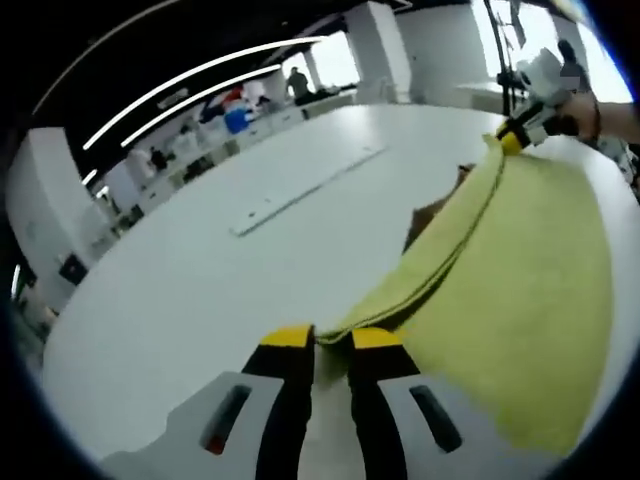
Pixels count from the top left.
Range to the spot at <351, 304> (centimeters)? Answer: 13.7 cm, roughly.
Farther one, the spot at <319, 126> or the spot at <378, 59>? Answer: The spot at <378, 59> is further.
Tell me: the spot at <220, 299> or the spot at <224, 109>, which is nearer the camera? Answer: the spot at <220, 299>
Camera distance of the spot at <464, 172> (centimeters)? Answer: 21.1 cm from the camera.
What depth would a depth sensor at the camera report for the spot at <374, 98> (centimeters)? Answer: Maybe 207.3 cm.
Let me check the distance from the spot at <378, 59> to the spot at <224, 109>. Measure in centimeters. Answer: I'd say 403.7 cm.
